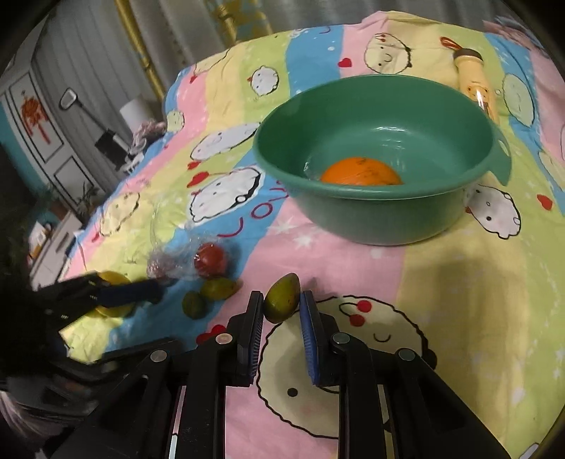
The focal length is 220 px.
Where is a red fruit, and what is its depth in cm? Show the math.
Location: (210, 258)
Edge pixels: (210, 242), (210, 277)
Size in the image = 277 − 242 = 35 px
Actual size ≈ 2.9 cm
Depth = focal length × actual size ÷ size in the image = 220 × 2.9 ÷ 35 = 18.2 cm
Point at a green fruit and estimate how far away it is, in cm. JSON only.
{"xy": [283, 297], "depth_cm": 11.6}
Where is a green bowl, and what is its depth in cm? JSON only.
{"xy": [415, 125], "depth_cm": 19.0}
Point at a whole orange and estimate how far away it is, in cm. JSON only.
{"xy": [350, 171], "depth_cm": 12.4}
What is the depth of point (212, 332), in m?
0.15
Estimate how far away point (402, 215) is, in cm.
10.6
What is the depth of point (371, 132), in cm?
22.7
